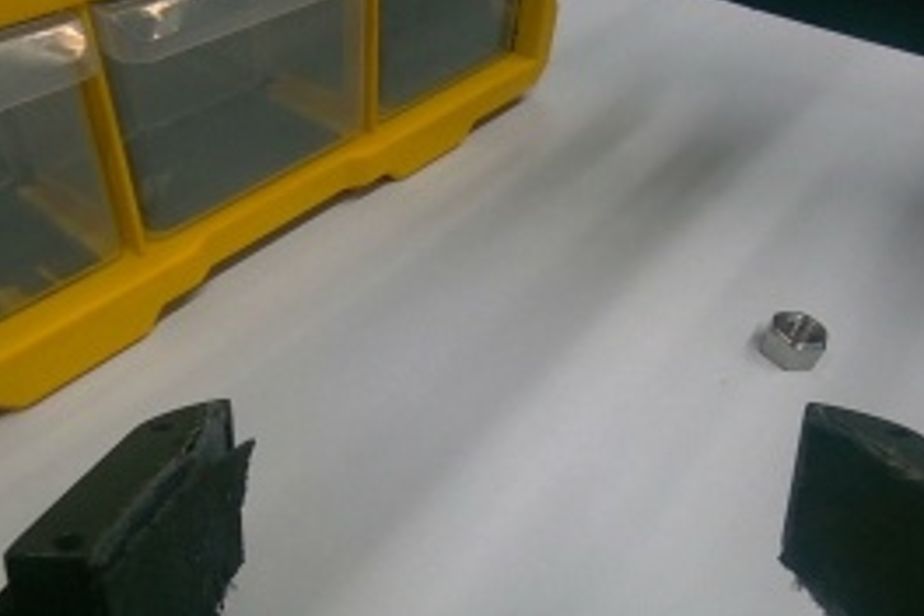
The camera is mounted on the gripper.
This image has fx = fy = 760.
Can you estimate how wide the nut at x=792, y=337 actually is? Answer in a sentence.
A grasp on the nut at x=792, y=337 requires a jaw opening of about 0.022m.

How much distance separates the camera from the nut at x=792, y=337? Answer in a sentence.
The nut at x=792, y=337 lies at roughly 0.292m from the camera.

